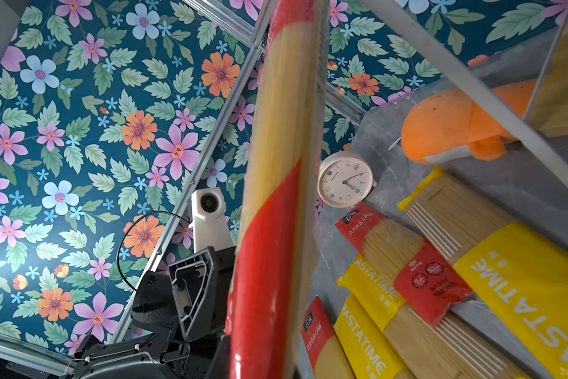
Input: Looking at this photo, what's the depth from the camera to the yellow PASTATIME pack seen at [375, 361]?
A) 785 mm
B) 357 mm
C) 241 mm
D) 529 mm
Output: B) 357 mm
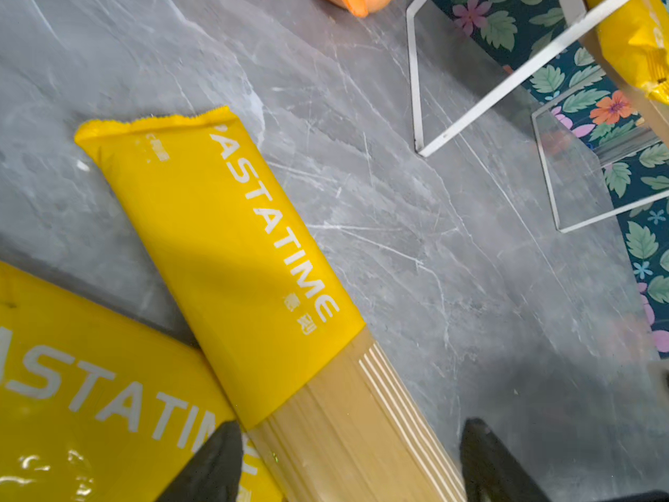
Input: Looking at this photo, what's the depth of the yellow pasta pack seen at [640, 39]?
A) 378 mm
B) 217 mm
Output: B) 217 mm
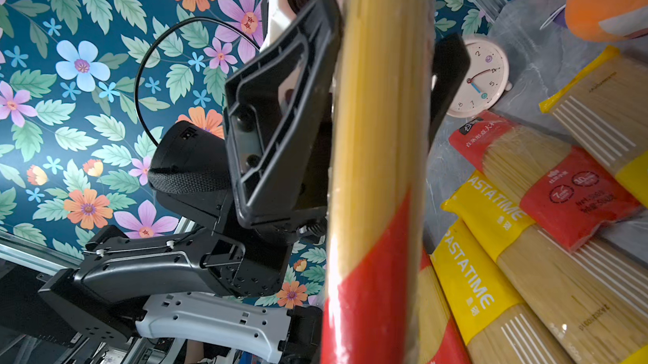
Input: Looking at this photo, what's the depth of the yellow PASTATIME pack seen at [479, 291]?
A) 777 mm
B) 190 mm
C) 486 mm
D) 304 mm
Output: D) 304 mm
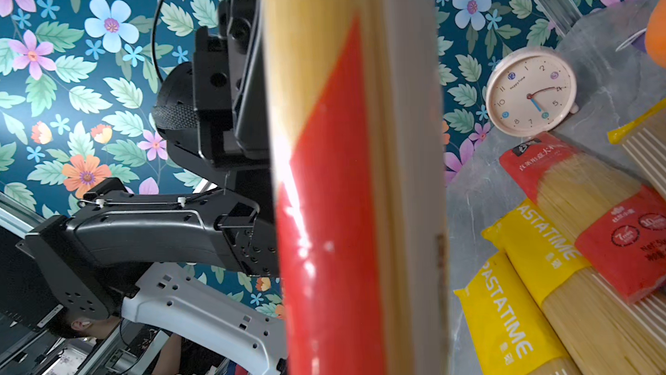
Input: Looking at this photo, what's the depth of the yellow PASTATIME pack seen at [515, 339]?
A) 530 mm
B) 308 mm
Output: B) 308 mm
